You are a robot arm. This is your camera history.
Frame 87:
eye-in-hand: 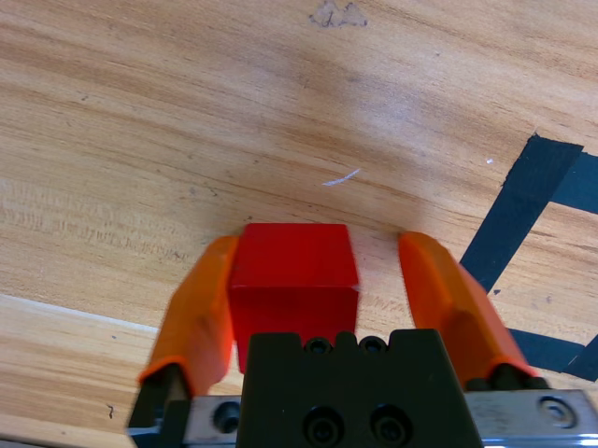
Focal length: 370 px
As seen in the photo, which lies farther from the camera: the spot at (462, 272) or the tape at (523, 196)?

tape at (523, 196)

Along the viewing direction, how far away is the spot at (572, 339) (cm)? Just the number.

17.3

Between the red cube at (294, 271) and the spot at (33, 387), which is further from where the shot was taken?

spot at (33, 387)

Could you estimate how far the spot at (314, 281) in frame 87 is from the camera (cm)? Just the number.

11.1

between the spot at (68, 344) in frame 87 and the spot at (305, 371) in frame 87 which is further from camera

spot at (68, 344) in frame 87

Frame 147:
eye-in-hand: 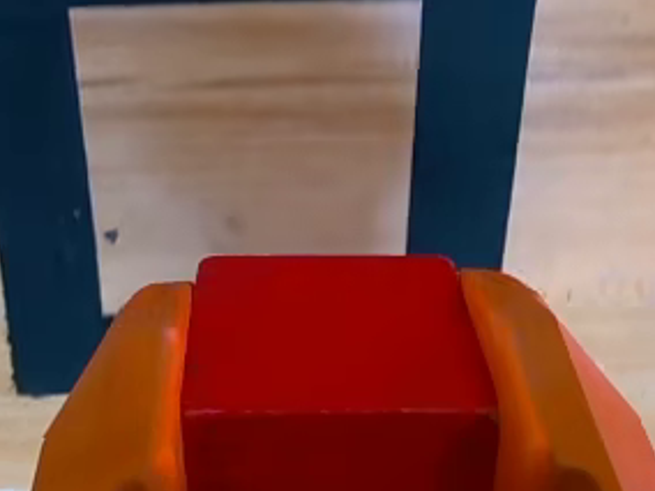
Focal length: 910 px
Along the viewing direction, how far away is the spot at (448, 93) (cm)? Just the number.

16.9

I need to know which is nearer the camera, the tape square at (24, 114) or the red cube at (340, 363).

red cube

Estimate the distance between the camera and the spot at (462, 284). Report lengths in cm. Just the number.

13.3

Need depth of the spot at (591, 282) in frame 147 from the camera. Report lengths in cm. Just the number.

19.0

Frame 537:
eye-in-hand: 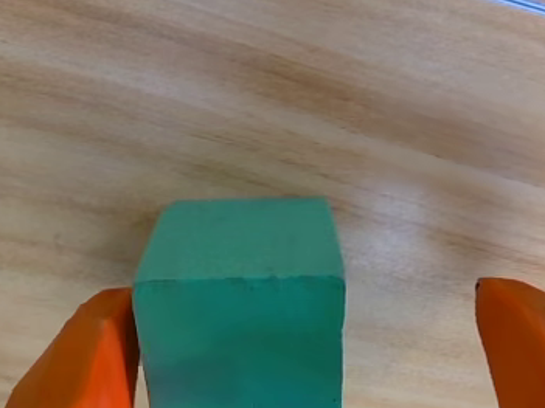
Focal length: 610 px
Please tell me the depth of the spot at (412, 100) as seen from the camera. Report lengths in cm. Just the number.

14.1

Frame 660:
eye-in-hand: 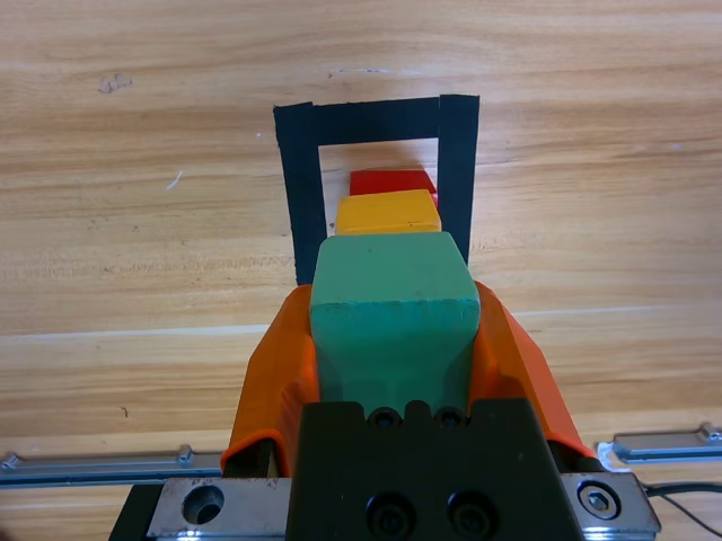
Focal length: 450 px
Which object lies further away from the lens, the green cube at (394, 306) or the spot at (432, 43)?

spot at (432, 43)

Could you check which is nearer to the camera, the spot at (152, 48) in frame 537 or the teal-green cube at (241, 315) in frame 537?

teal-green cube at (241, 315) in frame 537

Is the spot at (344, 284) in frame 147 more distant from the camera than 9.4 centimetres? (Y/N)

Y.

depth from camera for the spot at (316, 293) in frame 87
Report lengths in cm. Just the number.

11.0

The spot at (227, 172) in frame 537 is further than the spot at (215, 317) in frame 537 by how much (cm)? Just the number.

3.2

